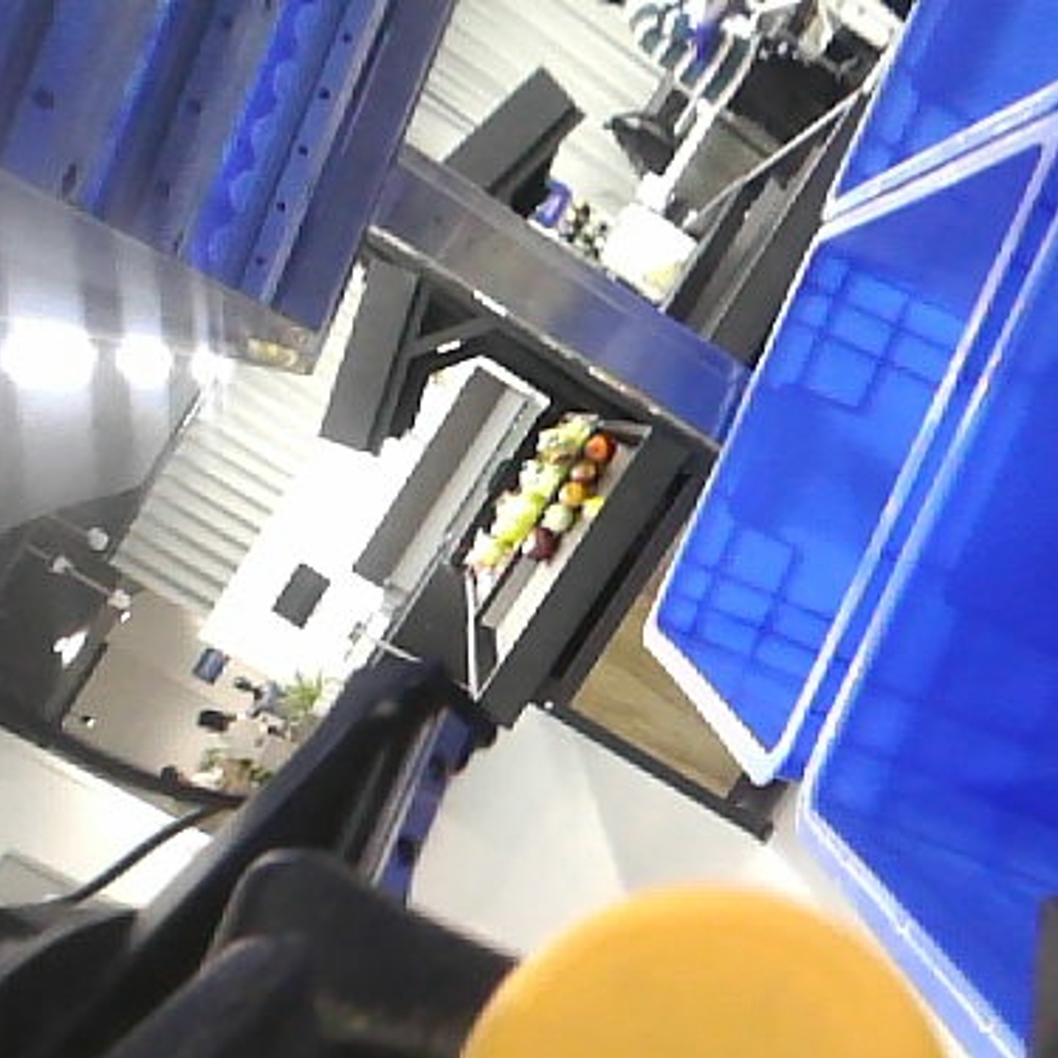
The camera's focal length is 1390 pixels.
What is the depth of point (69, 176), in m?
0.44
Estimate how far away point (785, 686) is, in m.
1.03
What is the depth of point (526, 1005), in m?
0.11
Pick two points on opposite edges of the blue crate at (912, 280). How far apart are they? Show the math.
Actual size: about 32.3 cm
Edges: (711, 718), (966, 159)
Size in the image = sqrt((966 - 711)^2 + (718 - 159)^2) = 614 px
